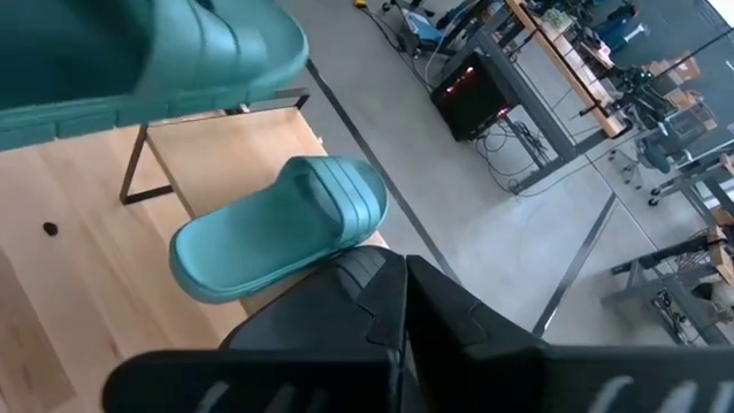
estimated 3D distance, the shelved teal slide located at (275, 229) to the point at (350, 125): 2.0m
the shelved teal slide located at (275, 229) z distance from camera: 0.4m
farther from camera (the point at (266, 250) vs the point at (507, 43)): the point at (507, 43)
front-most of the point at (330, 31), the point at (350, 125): the point at (350, 125)
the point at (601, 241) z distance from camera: 3.8m
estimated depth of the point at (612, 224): 4.2m
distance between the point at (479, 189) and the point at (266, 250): 2.7m
